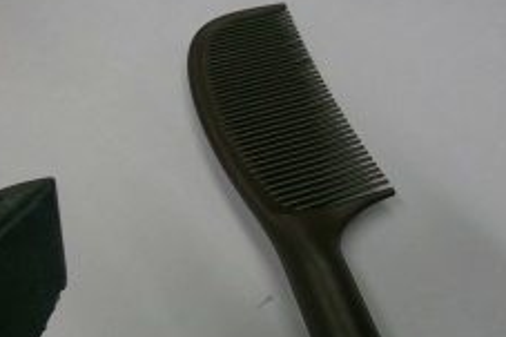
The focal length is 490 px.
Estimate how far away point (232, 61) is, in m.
0.20
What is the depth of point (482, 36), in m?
0.20
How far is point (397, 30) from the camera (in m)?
0.21
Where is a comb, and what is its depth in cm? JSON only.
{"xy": [306, 175], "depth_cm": 16.8}
